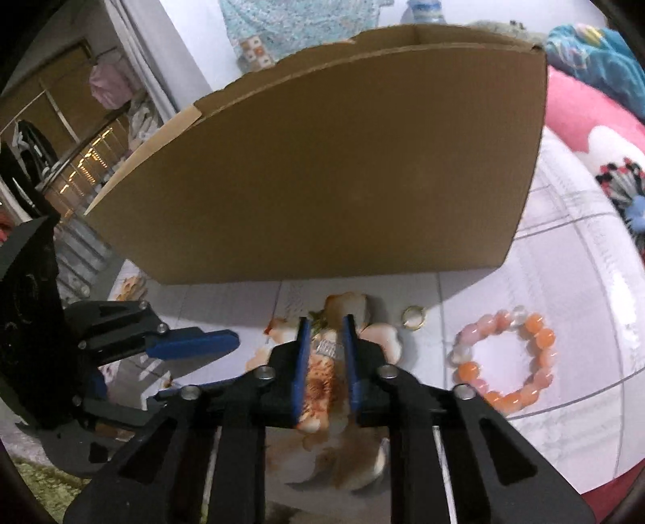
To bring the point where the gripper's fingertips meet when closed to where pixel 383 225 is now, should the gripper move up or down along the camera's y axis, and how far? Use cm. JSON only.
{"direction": "up", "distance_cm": 5.3}

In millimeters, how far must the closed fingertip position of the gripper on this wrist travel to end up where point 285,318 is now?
30

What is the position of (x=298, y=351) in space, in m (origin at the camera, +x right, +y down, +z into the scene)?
(-0.012, 0.033, 0.091)

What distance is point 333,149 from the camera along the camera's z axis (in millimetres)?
68

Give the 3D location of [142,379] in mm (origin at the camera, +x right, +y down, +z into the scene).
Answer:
(-163, 99, 154)

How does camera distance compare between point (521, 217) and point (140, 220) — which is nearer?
point (521, 217)

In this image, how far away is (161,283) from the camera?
20.8cm

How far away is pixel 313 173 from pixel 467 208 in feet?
0.187

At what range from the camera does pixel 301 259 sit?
0.425 ft

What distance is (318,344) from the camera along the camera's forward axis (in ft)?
0.414

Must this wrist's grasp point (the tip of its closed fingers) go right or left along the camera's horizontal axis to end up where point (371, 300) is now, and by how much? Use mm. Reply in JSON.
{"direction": "right", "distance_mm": 21}

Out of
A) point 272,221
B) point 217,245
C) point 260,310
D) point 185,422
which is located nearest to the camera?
point 185,422

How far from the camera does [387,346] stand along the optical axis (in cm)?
11.3

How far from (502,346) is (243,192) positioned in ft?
0.428

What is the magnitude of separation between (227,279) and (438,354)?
143mm

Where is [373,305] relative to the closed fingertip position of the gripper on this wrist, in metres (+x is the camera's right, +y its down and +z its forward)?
(0.022, -0.016, -0.001)

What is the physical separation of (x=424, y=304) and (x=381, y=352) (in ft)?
0.137

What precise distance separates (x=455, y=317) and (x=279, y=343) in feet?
0.312

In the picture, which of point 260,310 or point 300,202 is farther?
point 260,310

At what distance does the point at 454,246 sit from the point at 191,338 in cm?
14.9

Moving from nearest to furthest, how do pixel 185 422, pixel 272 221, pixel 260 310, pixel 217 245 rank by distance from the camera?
1. pixel 185 422
2. pixel 272 221
3. pixel 217 245
4. pixel 260 310

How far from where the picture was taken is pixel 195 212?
0.101 m

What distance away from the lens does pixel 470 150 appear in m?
0.060

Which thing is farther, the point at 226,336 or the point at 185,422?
the point at 226,336

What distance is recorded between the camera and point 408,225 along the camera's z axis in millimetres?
94

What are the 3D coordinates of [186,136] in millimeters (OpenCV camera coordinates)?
(-48, -43, 65)

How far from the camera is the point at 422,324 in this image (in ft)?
0.372
